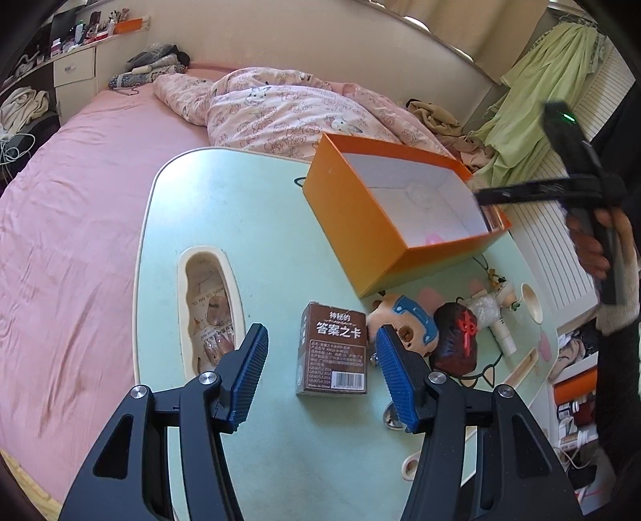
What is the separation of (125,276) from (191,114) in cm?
55.2

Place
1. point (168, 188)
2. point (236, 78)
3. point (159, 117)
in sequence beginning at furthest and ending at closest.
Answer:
point (159, 117) > point (236, 78) > point (168, 188)

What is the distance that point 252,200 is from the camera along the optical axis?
0.699 ft

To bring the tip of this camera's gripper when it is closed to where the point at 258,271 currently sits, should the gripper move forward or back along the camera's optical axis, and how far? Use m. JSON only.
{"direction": "forward", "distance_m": 0.046}

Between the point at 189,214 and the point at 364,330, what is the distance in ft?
0.539

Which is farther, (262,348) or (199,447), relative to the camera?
(262,348)

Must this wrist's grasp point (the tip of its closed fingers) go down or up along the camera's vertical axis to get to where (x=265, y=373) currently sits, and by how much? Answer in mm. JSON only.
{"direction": "down", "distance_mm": 30}

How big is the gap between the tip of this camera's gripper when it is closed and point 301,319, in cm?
3.3

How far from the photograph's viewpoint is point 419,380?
0.074 meters

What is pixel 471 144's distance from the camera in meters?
0.819

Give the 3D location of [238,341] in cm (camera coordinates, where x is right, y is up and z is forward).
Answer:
(-5.1, -4.6, 14.4)

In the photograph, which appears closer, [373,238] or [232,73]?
[373,238]

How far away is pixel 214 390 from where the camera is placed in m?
0.069

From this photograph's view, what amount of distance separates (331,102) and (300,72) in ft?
1.025

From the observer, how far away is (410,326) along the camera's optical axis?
15.5 cm

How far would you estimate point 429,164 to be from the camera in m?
0.288

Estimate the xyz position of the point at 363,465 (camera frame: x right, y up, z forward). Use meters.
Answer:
(0.029, -0.130, 0.122)

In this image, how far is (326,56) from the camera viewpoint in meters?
0.866

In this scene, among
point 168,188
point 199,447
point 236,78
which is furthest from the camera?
point 236,78

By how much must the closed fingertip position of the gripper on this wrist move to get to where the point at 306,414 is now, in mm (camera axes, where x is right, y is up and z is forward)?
(-8, -56, 3)

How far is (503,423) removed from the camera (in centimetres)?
4.6

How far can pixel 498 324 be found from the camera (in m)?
0.216

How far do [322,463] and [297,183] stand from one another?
0.810 feet

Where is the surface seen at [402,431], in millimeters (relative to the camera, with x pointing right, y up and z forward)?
(59, -118, 142)

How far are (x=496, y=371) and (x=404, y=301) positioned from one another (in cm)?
16.1

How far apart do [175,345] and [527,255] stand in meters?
1.029

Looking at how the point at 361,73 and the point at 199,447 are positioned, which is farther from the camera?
the point at 361,73
